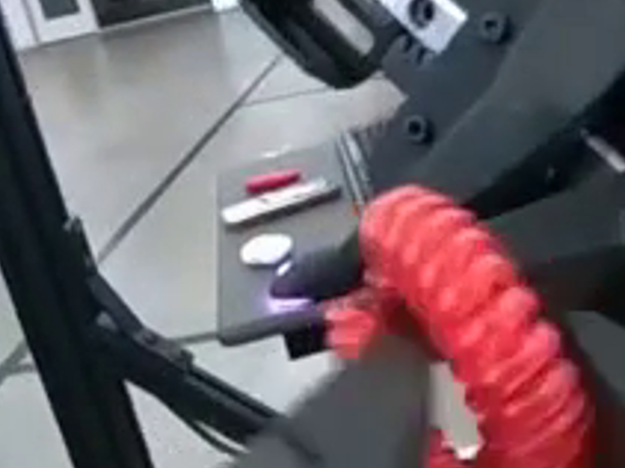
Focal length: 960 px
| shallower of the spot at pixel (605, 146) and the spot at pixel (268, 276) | the spot at pixel (605, 146) |
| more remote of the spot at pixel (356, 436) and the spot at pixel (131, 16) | the spot at pixel (131, 16) |
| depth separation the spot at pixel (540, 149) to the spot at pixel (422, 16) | 4 cm |
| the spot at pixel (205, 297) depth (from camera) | 314 cm |
